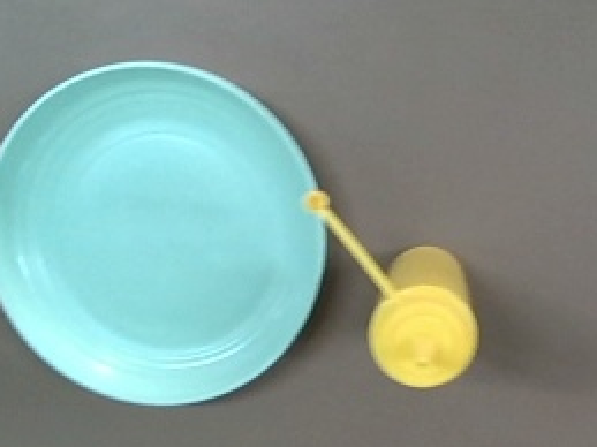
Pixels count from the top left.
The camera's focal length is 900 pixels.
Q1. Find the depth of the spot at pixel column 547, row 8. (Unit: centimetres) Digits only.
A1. 50.7

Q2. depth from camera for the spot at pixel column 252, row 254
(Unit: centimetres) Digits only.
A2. 54.2

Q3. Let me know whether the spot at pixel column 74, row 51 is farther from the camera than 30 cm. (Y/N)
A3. Y.

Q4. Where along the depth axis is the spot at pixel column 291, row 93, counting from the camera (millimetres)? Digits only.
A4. 536

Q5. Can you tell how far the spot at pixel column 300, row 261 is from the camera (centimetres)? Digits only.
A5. 52.9

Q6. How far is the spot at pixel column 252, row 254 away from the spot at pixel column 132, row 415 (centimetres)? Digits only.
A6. 13.1

